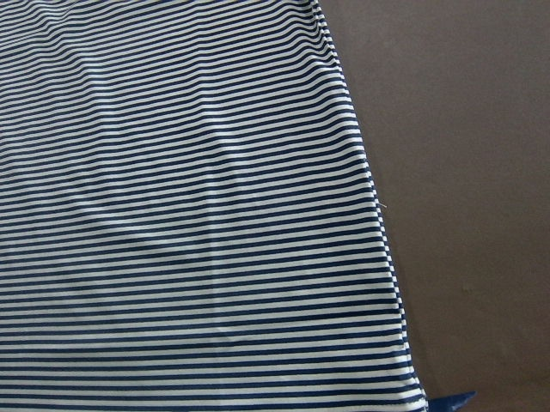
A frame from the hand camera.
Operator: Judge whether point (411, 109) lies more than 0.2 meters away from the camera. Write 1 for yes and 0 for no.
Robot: 1
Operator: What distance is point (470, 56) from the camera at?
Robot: 0.269 meters
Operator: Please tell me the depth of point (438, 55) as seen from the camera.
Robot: 0.275 meters
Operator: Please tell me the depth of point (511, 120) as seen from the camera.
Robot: 0.252 meters
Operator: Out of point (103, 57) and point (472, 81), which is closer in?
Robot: point (472, 81)
